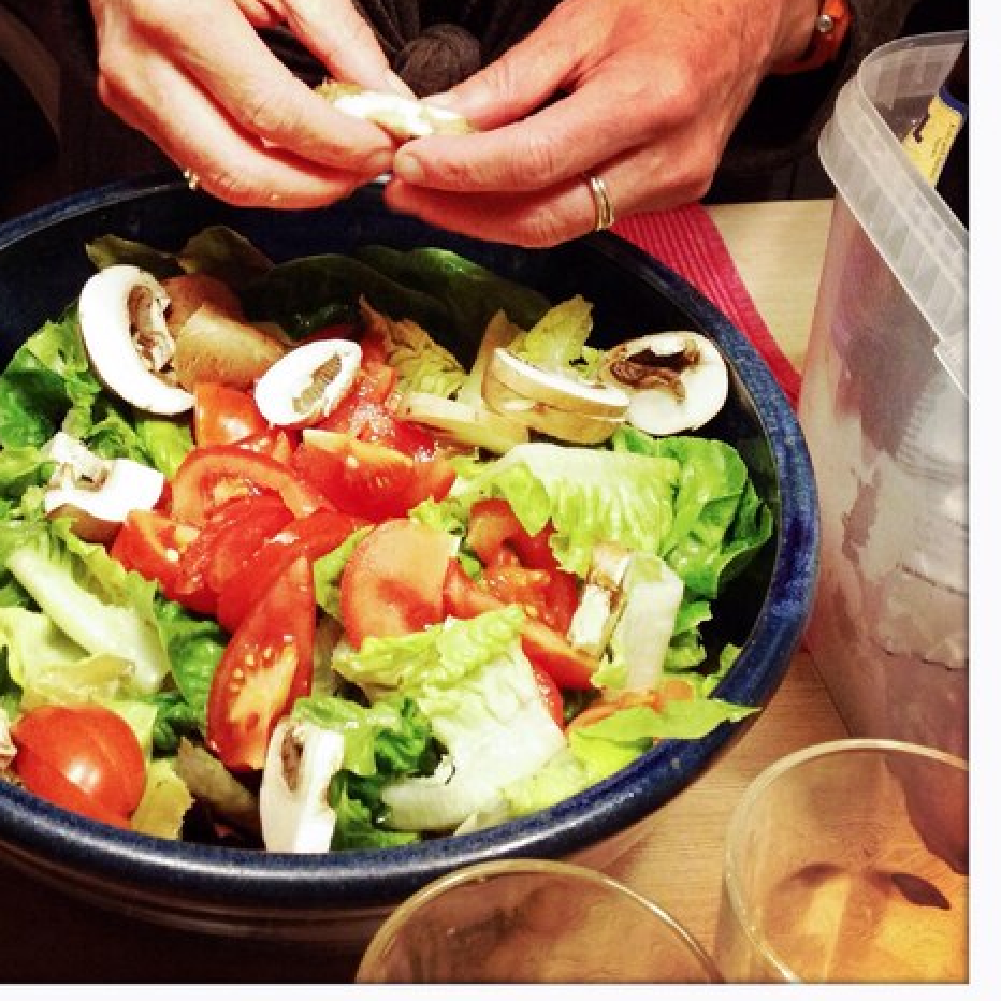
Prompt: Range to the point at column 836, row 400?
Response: 0.620 m

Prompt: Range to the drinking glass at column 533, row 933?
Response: 0.455 m

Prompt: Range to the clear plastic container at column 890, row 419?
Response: 0.582 m

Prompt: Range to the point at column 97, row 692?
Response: 0.571 m

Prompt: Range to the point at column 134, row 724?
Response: 0.557 m

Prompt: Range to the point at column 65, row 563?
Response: 0.605 m

